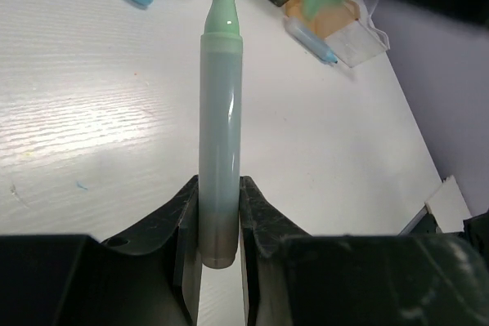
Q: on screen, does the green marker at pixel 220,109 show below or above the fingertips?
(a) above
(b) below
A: (a)
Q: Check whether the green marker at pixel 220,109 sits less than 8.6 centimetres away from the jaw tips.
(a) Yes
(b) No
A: (a)
